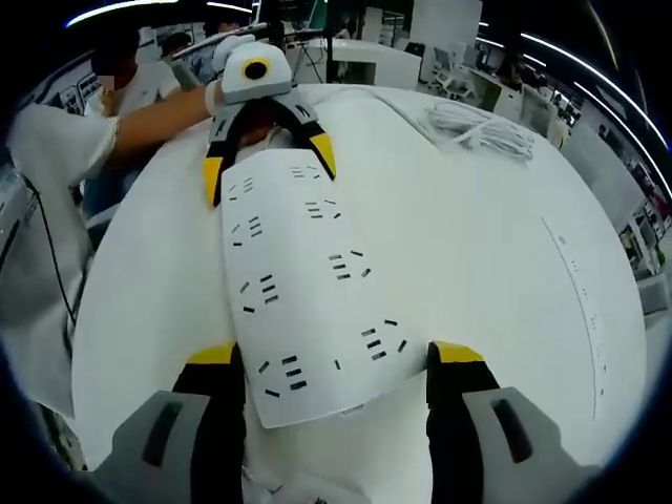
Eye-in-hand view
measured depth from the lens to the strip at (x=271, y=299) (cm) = 12
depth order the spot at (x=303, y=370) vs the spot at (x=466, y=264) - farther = spot at (x=466, y=264)
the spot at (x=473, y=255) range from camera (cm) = 17
